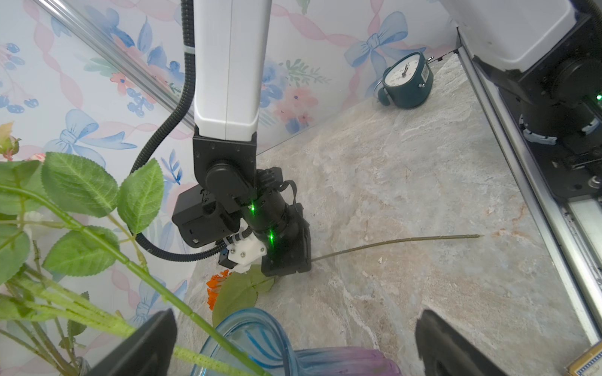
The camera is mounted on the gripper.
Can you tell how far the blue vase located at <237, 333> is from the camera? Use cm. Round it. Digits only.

20

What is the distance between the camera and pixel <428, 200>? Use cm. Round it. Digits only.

38

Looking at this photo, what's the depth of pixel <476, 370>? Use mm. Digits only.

69

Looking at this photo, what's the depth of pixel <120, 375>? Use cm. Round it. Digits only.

7

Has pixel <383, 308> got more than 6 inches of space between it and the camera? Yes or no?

yes

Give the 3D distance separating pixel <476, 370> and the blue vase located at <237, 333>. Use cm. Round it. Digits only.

17

